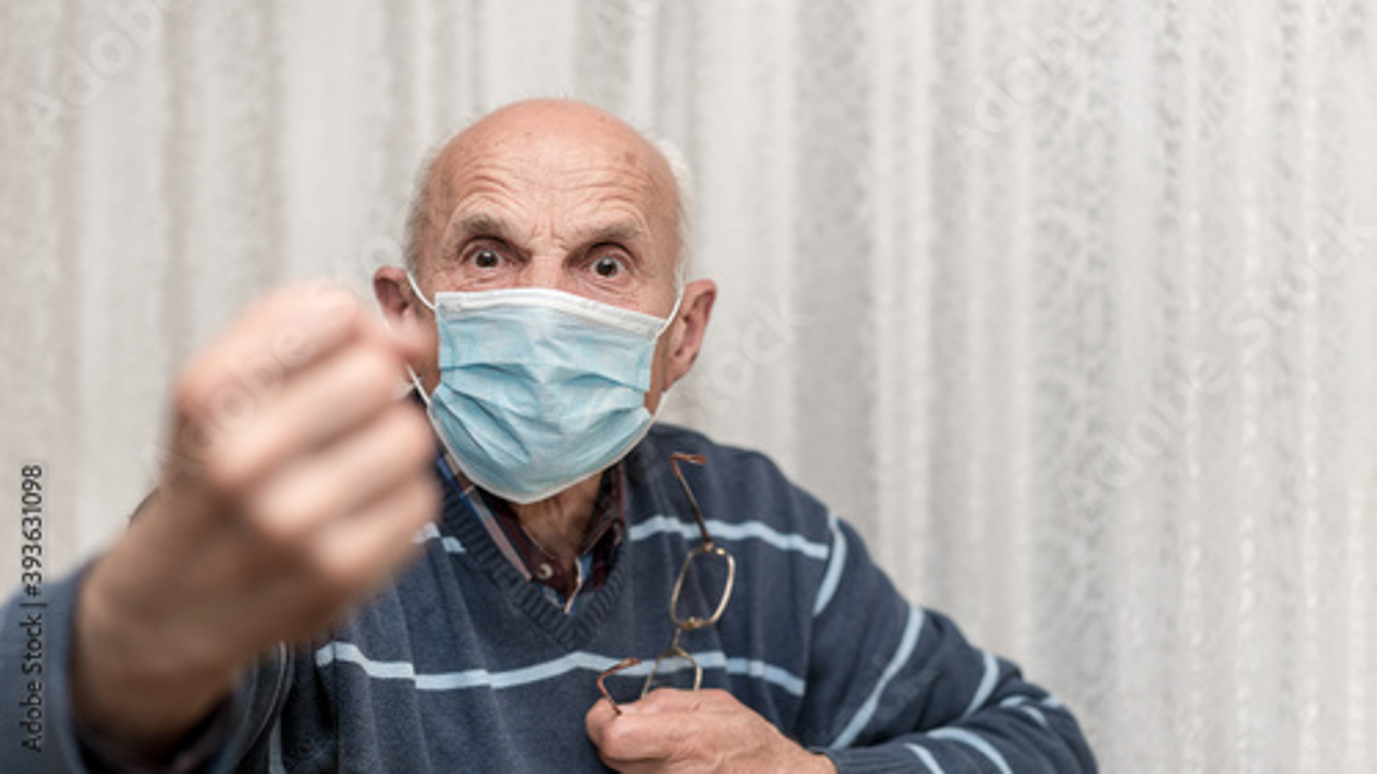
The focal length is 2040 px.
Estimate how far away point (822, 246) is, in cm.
149.3
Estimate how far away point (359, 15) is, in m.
1.534
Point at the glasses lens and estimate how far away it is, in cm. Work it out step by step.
Location: (703, 588)
Edge pixels: (687, 629), (720, 549)
Size in the image = sqrt((720 - 687)^2 + (629 - 549)^2) = 87 px
Physical size ≈ 5.3 cm
Depth = focal length * physical size / size in the image = 2040 * 5.3 / 87 = 124.3 cm
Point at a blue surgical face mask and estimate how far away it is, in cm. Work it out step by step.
Location: (538, 387)
Edge pixels: (422, 395), (648, 375)
Size in the image = sqrt((648 - 422)^2 + (395 - 375)^2) = 227 px
Physical size ≈ 12.4 cm
Depth = focal length * physical size / size in the image = 2040 * 12.4 / 227 = 111.4 cm
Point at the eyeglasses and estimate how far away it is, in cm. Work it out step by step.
Location: (687, 599)
Edge pixels: (621, 712), (706, 458)
Size in the image = sqrt((706 - 621)^2 + (712 - 458)^2) = 268 px
Physical size ≈ 16.3 cm
Depth = focal length * physical size / size in the image = 2040 * 16.3 / 268 = 124.1 cm
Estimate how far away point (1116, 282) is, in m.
1.402
